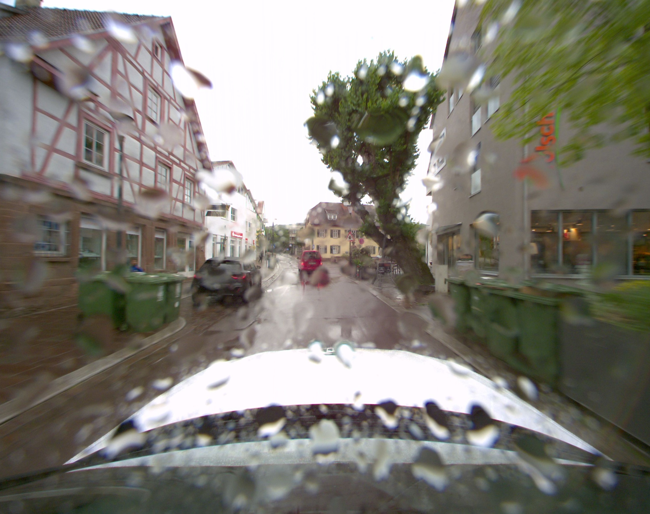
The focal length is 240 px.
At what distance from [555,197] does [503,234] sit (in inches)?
75.8

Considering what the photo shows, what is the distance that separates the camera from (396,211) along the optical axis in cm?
972

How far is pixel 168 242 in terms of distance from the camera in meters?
10.8

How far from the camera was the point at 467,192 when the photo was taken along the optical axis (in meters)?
12.6

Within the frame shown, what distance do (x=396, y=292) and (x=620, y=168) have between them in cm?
869

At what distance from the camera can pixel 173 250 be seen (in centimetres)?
1106

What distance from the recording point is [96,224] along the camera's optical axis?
7.53m

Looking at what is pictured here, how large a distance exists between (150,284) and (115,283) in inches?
27.7

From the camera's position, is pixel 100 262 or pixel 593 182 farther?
pixel 593 182

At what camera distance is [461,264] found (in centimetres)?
884

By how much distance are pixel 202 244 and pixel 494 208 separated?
14.5 metres

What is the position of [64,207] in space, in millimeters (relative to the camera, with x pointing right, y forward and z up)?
(-7016, 6443, 1247)

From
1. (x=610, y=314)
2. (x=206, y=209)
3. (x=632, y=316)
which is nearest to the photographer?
(x=632, y=316)

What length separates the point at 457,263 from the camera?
8.79 m

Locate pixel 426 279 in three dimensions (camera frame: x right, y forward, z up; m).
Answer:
(4.34, 10.93, -1.05)

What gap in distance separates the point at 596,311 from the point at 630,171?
10499mm

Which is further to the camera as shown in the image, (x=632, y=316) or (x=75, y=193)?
(x=75, y=193)

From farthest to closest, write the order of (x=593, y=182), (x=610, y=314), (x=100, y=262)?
(x=593, y=182)
(x=100, y=262)
(x=610, y=314)

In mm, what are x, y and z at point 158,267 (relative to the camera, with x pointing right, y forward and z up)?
(-7435, 10590, -520)

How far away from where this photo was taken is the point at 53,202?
6.21 m

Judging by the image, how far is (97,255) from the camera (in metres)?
7.72

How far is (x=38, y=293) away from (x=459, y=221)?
16.5m

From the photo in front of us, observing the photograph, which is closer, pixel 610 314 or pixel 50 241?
pixel 610 314
